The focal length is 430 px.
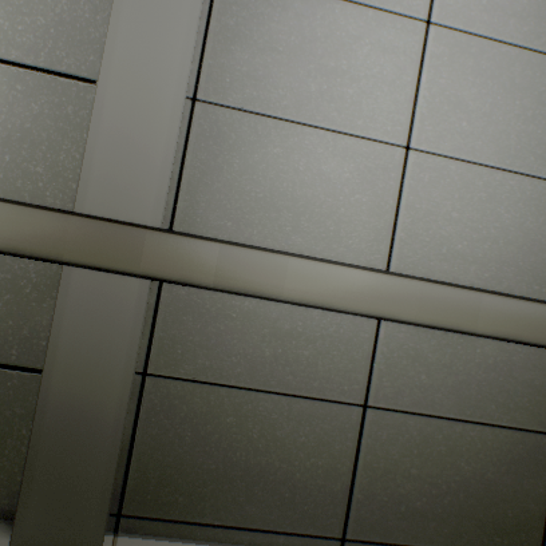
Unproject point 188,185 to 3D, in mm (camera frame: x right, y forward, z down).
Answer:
(-305, 1470, -309)

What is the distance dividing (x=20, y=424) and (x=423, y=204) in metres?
1.63

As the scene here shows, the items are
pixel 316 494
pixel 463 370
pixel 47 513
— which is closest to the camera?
pixel 47 513

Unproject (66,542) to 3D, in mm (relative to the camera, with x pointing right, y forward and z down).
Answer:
(-691, 1370, 894)

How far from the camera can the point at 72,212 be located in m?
1.34

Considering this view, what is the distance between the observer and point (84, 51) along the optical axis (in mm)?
1381

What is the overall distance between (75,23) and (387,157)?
3.95 feet

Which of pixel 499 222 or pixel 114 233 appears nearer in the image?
pixel 114 233

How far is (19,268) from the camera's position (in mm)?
1342

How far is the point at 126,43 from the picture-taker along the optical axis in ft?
4.55

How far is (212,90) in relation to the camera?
149cm

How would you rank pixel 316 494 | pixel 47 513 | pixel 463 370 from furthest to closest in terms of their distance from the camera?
pixel 463 370 > pixel 316 494 > pixel 47 513

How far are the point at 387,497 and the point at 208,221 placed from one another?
47.8 inches

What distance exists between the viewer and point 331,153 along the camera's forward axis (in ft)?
5.24

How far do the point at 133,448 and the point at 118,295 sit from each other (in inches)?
21.0

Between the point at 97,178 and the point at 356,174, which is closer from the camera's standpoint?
the point at 97,178

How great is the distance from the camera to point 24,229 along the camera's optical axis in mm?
1298

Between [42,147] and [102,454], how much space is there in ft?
3.45

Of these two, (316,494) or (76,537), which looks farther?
(316,494)

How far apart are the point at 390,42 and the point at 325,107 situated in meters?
0.36

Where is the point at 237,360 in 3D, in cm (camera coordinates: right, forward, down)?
(-13, 153, 31)

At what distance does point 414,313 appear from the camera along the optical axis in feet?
5.38

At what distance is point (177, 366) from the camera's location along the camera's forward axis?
4.83ft
